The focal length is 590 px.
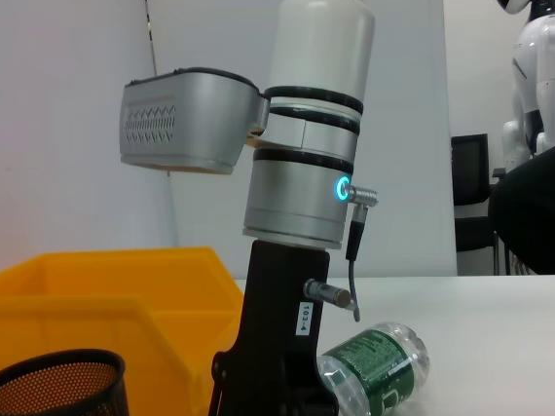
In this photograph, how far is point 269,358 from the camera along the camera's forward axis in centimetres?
30.1

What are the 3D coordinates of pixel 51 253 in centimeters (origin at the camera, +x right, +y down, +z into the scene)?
(-21.8, 4.4, 57.4)

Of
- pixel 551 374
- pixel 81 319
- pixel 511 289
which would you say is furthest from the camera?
pixel 511 289

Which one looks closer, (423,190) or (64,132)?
(64,132)

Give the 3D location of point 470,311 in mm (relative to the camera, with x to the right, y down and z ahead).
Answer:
(208, 111, 648)

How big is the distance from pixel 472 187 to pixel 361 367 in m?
2.282

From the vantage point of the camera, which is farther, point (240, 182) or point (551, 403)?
point (240, 182)

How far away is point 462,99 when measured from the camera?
2.576 meters

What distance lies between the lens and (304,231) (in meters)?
0.295

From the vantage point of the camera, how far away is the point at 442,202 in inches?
29.73

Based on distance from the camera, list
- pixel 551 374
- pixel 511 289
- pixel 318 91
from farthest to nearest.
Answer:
pixel 511 289 → pixel 551 374 → pixel 318 91

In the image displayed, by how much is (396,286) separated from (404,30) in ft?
1.039

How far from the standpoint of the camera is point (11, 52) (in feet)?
1.814

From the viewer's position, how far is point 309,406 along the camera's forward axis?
29.6 cm

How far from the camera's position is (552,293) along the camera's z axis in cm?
67.9

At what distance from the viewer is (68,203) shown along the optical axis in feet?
2.056

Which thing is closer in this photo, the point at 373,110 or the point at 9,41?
the point at 9,41

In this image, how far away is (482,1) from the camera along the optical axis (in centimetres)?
248.0

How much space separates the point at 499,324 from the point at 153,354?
1.184 feet

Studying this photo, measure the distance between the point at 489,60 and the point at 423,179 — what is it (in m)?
1.985

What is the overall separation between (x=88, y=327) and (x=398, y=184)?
457 millimetres

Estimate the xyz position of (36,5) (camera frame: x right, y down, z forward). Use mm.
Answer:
(-239, -202, 590)

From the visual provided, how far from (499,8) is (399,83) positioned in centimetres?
200.3
